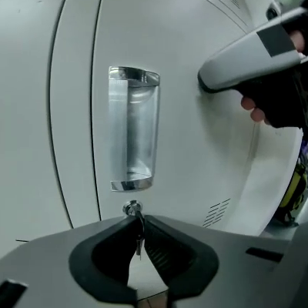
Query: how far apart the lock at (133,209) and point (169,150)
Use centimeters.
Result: about 8.2 centimeters
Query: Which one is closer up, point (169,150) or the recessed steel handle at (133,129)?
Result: the recessed steel handle at (133,129)
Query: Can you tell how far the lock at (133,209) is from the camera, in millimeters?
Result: about 130 millimeters
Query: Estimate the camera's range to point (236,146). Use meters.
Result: about 0.178 meters
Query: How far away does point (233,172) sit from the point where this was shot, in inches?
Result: about 7.7 inches
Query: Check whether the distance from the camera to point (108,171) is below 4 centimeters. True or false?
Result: false
